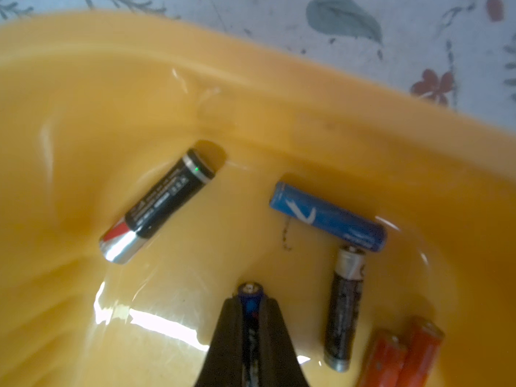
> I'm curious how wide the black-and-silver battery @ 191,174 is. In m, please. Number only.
0.012
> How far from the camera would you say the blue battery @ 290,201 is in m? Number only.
0.091
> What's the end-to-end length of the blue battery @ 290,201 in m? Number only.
0.044
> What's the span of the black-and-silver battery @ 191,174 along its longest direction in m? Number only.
0.050
